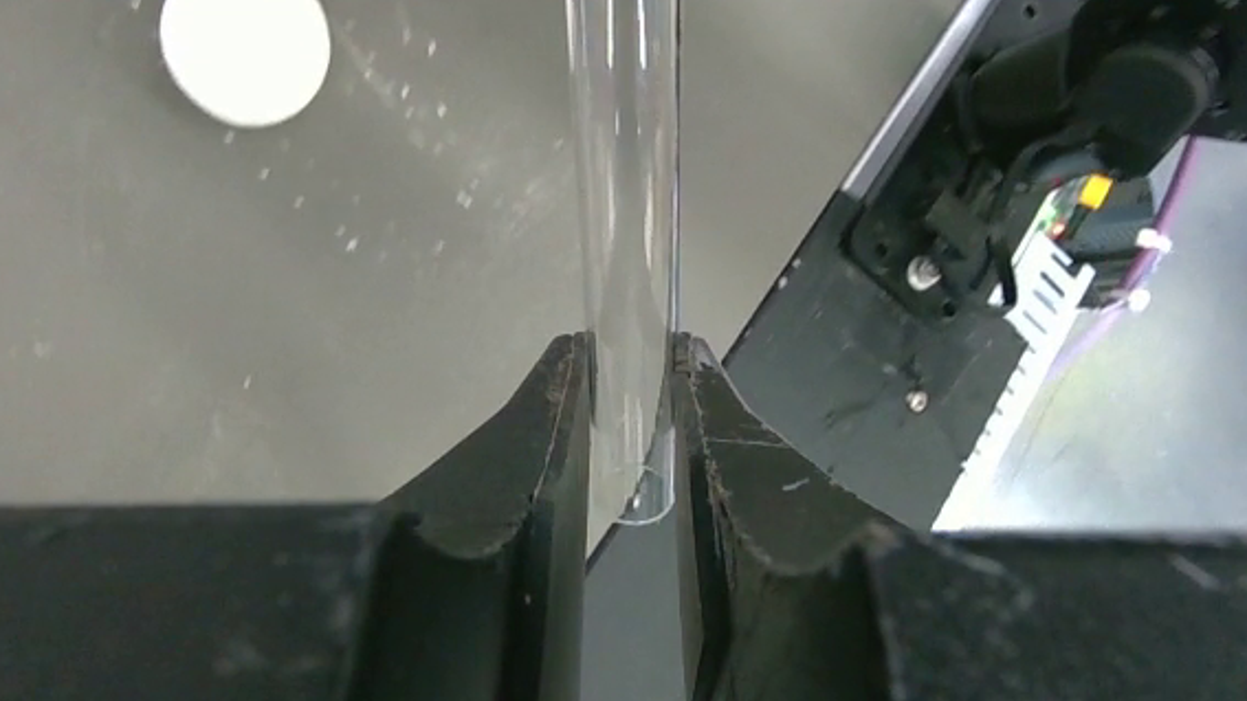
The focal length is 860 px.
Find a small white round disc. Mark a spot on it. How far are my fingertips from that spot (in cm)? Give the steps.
Where the fingertips would meet: at (632, 360), depth ~ 14.9 cm
Small white round disc: at (247, 45), depth ~ 27.0 cm
Ahead = object depth - fingertip depth = 27.0 - 14.9 = 12.1 cm
Right of the fingertips ~ -12.1 cm
Down from the fingertips ~ -8.4 cm
Straight-line distance = sqrt(ahead**2 + right**2 + down**2) = sqrt(12.1**2 + (-12.1)**2 + (-8.4)**2) = 19.1 cm
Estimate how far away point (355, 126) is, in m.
0.294
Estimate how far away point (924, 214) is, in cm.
35.6
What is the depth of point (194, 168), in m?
0.275
